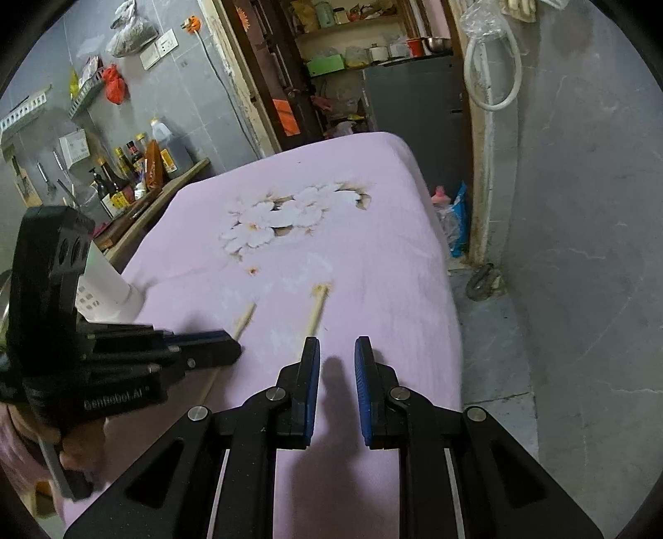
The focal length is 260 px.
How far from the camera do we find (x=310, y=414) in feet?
0.237

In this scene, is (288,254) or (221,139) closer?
(288,254)

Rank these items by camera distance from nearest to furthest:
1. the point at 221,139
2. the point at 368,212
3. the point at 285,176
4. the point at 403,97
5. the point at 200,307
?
the point at 200,307, the point at 368,212, the point at 285,176, the point at 221,139, the point at 403,97

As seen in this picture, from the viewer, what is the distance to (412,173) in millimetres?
289

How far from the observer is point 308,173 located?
348 millimetres

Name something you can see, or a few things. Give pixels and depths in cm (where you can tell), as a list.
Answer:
- white slotted utensil holder (108, 286)
- dark cabinet (410, 95): 83.0 cm
- grey wall (580, 249)

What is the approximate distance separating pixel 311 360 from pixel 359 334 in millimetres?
55

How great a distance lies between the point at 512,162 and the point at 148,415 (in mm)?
1013

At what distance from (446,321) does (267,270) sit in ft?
0.483

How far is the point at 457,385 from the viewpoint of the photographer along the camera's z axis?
121 mm

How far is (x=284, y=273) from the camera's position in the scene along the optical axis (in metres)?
0.203

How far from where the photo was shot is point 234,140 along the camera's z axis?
73.1 centimetres

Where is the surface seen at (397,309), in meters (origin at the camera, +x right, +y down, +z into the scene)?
(0.039, 0.018, 0.153)

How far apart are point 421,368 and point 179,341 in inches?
5.85

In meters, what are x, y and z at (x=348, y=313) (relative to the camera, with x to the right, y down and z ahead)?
(0.010, 0.021, 0.159)

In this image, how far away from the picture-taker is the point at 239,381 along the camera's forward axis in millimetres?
146

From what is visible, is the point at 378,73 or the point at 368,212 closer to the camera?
the point at 368,212

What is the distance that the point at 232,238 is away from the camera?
0.282 meters
